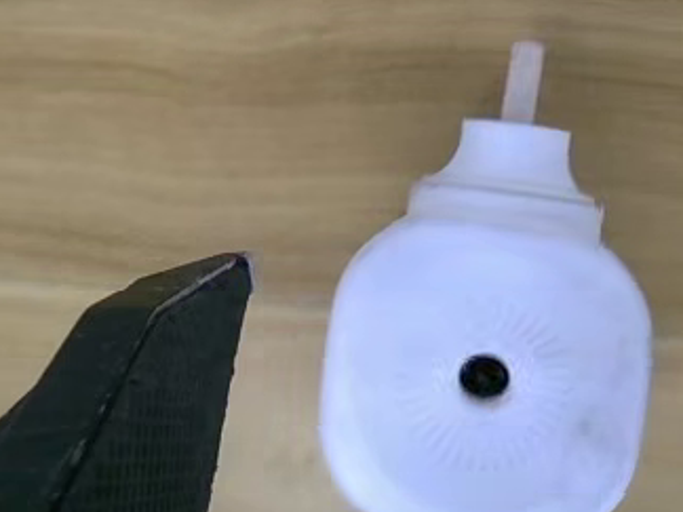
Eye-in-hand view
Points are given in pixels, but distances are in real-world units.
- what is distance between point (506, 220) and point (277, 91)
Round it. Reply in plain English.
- Best guess: 0.09 metres.
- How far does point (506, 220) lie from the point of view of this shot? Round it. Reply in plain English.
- Somewhere near 0.13 metres.
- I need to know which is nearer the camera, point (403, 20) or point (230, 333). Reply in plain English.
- Point (230, 333) is nearer the lens.
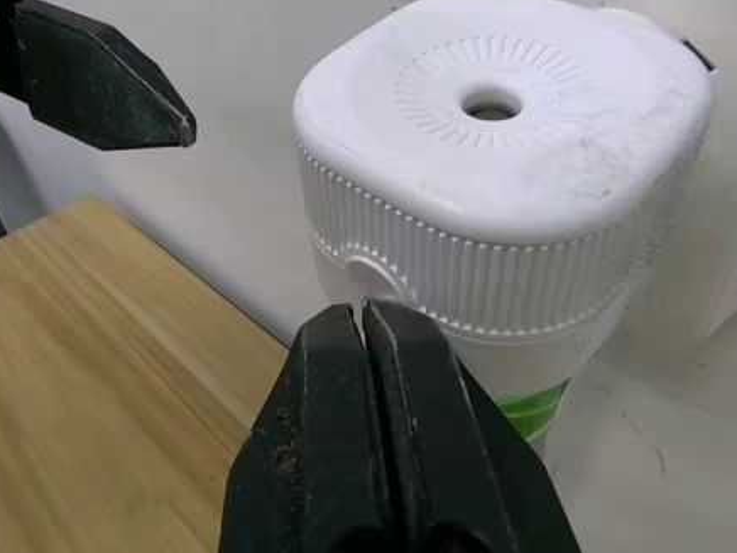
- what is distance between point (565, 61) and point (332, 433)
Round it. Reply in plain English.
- Best guess: 0.07 metres.
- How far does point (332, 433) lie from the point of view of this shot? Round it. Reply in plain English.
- Somewhere near 0.07 metres.
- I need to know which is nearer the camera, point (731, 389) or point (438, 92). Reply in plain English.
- Point (438, 92) is nearer the lens.
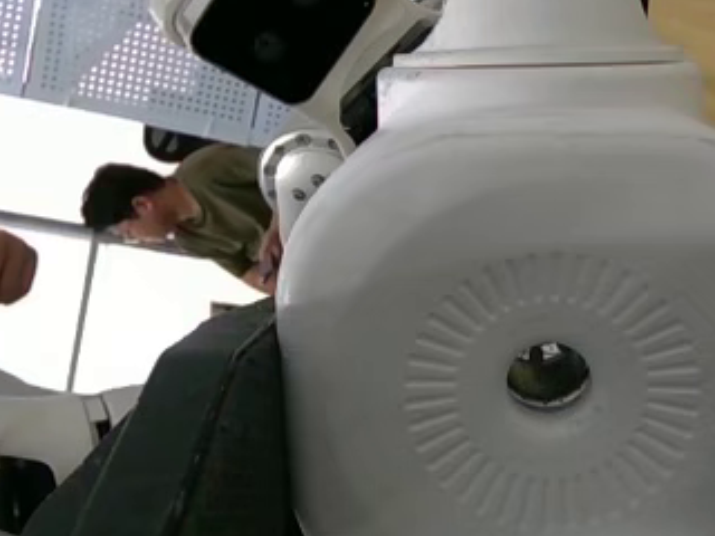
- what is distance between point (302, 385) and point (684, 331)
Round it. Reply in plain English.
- Best guess: 0.04 metres.
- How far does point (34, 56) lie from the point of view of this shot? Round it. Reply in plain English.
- Somewhere near 1.46 metres.
